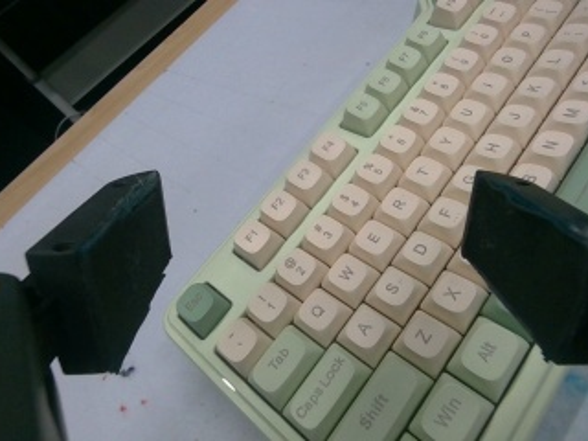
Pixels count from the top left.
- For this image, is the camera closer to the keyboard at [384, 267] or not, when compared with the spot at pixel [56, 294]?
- no
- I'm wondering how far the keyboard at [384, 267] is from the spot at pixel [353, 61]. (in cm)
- about 18.3 centimetres
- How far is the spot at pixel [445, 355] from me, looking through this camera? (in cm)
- about 13.4 centimetres
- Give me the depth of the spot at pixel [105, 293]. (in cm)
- about 7.4 centimetres
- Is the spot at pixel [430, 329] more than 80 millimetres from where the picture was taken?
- yes
